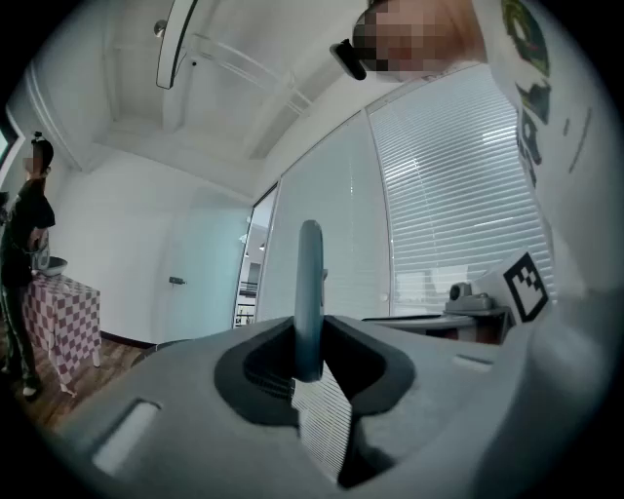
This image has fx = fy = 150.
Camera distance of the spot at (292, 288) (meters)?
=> It's 0.95 m away.
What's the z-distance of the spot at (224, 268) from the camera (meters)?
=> Close to 1.98 m.
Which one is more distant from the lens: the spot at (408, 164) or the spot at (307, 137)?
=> the spot at (307, 137)
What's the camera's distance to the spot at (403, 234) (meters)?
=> 0.54 m, roughly.
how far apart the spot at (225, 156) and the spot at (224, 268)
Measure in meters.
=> approx 1.99 m
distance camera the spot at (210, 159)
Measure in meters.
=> About 1.99 m.
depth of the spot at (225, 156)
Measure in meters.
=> The depth is 2.18 m.
